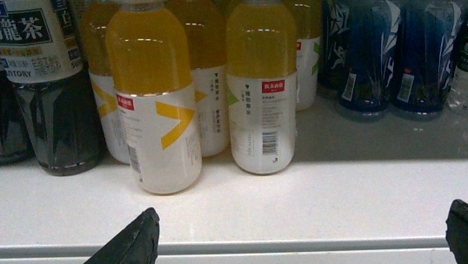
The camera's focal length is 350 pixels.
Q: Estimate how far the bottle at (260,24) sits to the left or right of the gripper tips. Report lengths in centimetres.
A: 2.0 cm left
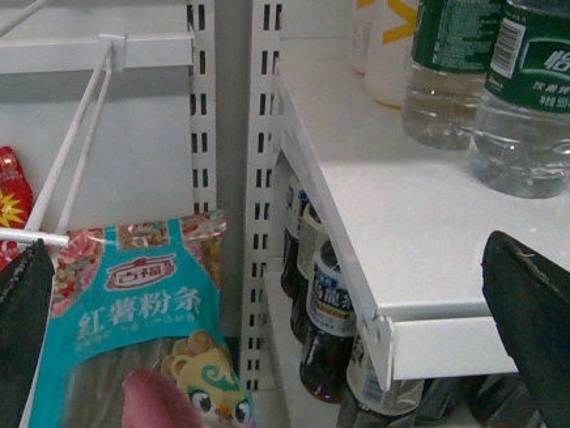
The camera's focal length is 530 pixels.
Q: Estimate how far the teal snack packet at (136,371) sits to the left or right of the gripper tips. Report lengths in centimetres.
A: 7.8 cm left
